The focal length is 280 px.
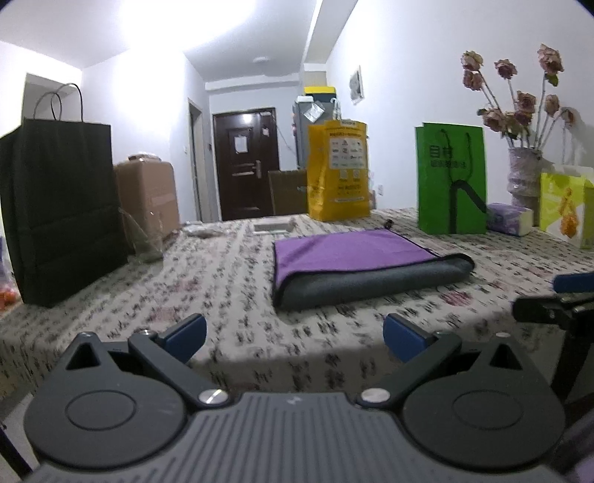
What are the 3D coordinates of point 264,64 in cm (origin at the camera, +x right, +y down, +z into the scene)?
(-51.2, -292.4, 369.7)

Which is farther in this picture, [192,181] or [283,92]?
[283,92]

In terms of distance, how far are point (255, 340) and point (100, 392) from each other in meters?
0.221

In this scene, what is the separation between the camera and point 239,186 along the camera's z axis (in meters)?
4.802

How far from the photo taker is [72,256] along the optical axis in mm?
384

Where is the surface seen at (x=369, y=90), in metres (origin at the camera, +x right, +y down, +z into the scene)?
(0.636, -1.377, 2.084)

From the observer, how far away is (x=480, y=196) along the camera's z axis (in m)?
0.566

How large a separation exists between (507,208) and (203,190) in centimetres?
421.4

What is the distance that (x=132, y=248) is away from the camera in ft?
1.849

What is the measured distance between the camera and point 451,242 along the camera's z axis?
0.542 metres

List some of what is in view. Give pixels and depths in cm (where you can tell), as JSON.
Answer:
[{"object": "folded towel", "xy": [356, 256], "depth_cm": 48.6}, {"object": "green bag", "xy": [451, 178], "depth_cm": 57.2}, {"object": "glass", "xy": [143, 237]}, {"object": "black paper bag", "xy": [59, 208], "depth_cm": 35.0}, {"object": "flower vase", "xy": [523, 174], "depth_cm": 59.8}, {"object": "yellow bag", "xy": [338, 171], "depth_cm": 78.7}]

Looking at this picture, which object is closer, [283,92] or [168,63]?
[168,63]

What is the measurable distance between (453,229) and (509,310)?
0.388 meters

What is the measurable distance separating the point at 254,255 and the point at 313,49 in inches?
144.25

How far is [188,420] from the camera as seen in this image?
0.049 m

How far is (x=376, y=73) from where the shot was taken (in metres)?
1.837

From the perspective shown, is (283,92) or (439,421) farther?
(283,92)

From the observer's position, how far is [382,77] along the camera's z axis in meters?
1.749
